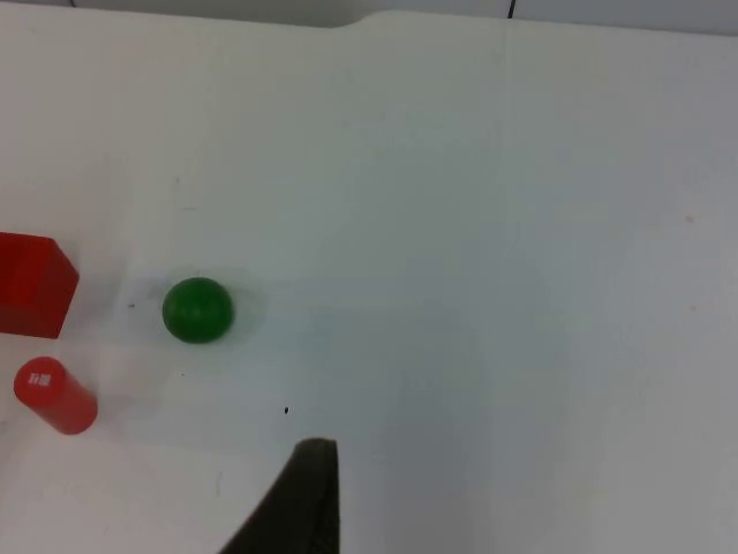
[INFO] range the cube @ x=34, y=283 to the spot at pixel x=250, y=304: 13.4 centimeters.
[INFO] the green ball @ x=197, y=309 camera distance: 44.1 centimeters.
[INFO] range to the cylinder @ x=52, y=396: 38.8 centimeters.
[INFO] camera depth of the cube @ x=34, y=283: 43.1 centimeters.
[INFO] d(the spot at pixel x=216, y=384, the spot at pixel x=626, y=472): 26.3 centimeters.
